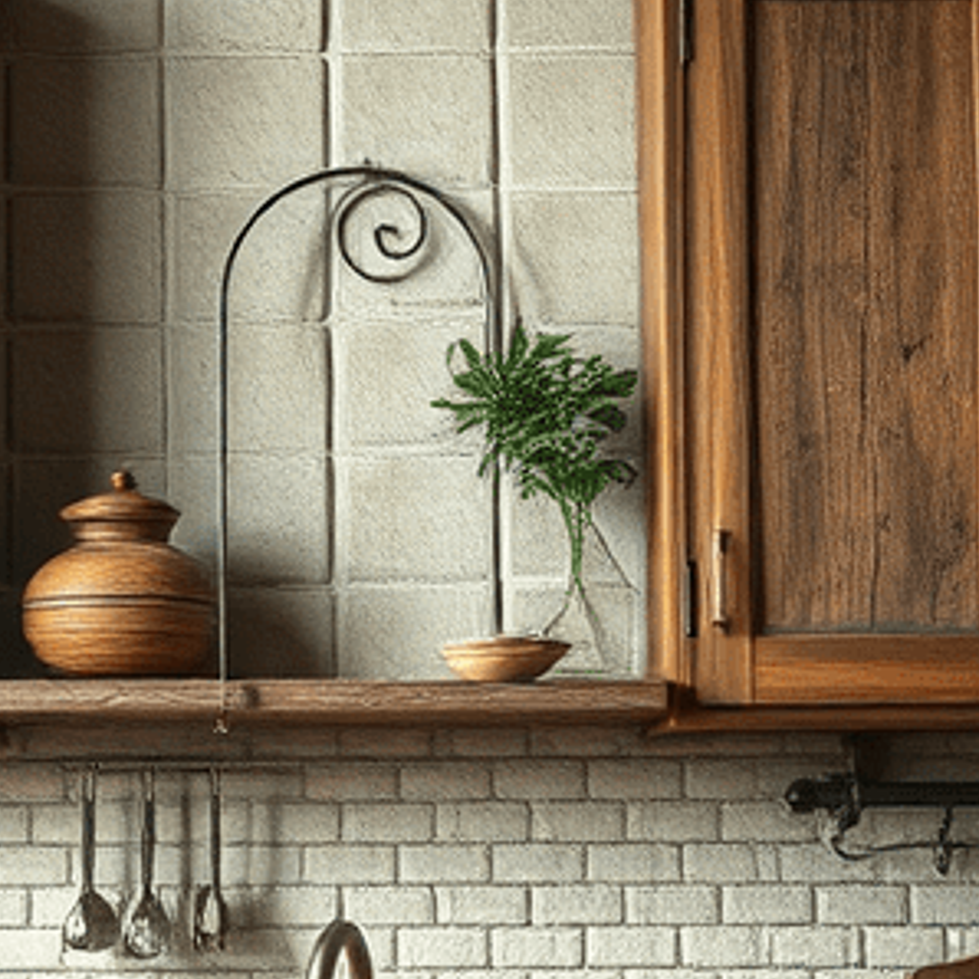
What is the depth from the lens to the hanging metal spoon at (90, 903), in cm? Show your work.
Edges: (91, 769), (91, 955)
True span across the line of sight: about 26.2 cm
Span in the image = 955 - 769 = 186 px
Focal length: about 2790 px
Depth = focal length * true span / span in the image = 2790 * 26.2 / 186 = 393.0 cm
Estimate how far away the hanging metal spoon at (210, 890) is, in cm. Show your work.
Edges: (209, 768), (209, 953)
True span across the line of sight: about 26.2 cm
Span in the image = 953 - 768 = 185 px
Depth = focal length * true span / span in the image = 2790 * 26.2 / 185 = 395.1 cm
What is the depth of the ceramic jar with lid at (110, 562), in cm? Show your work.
Edges: (118, 470), (118, 676)
True span across the line of sight: about 27.4 cm
Span in the image = 676 - 470 = 206 px
Depth = focal length * true span / span in the image = 2790 * 27.4 / 206 = 371.1 cm
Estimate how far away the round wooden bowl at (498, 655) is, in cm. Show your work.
Edges: (441, 656), (565, 656)
True span across the line of sight: about 16.4 cm
Span in the image = 565 - 441 = 124 px
Depth = focal length * true span / span in the image = 2790 * 16.4 / 124 = 369.0 cm
